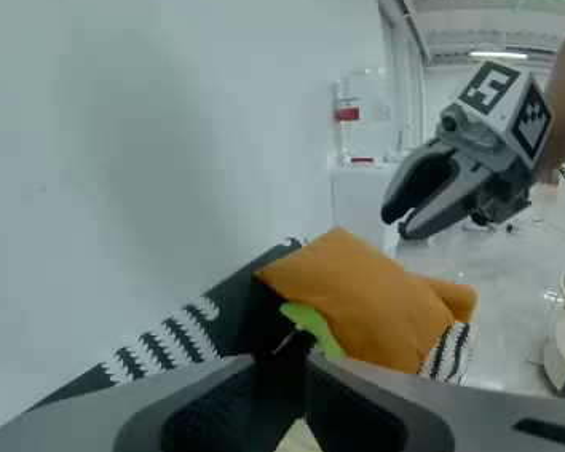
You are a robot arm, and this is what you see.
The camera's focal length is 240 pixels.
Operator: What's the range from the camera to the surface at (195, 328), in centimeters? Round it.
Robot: 56 centimeters
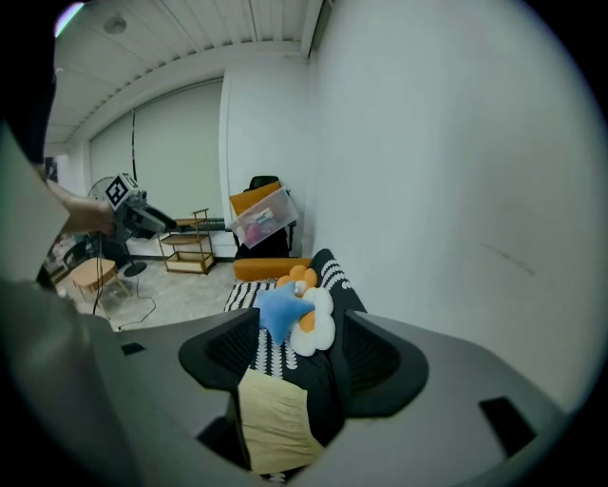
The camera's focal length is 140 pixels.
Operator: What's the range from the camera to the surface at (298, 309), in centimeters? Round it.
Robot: 64 centimeters
